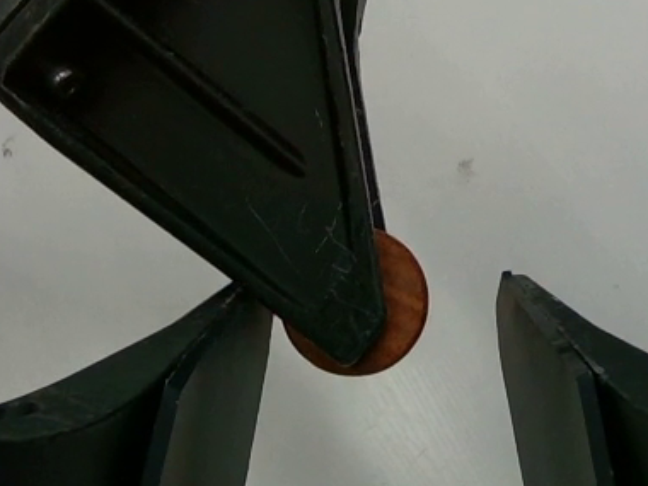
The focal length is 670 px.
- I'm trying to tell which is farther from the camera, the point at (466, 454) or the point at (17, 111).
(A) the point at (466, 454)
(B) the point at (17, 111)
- (A) the point at (466, 454)
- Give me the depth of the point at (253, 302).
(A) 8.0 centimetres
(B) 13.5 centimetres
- (B) 13.5 centimetres
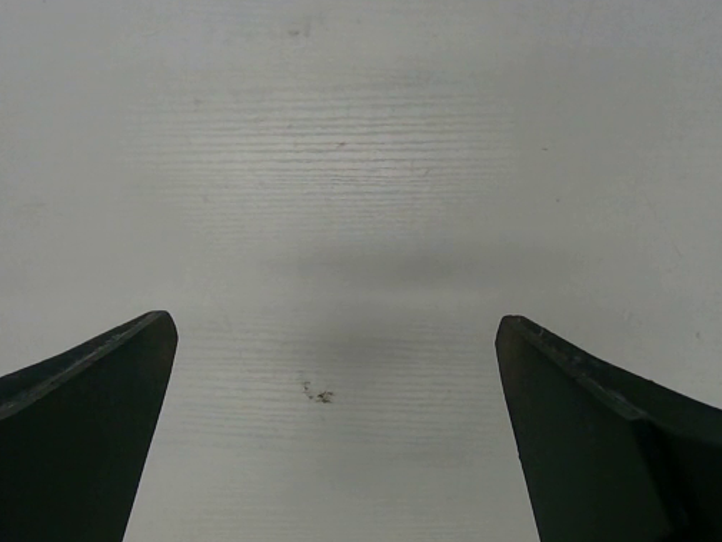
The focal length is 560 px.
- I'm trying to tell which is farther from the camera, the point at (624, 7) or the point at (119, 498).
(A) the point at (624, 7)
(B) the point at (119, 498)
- (A) the point at (624, 7)
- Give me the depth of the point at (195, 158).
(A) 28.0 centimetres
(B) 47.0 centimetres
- (A) 28.0 centimetres
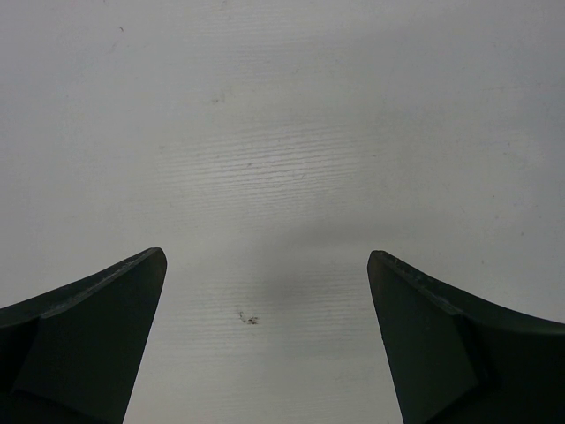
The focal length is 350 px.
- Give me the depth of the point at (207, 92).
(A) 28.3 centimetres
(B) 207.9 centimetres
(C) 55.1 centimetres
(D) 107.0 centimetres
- (A) 28.3 centimetres
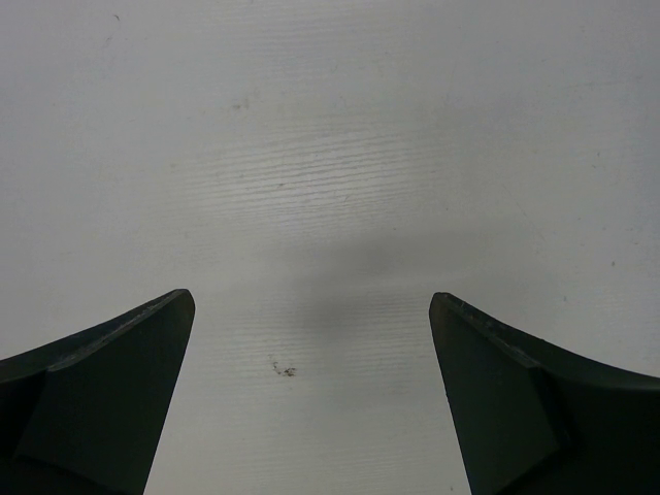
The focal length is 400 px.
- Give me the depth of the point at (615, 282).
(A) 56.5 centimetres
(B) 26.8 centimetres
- (B) 26.8 centimetres
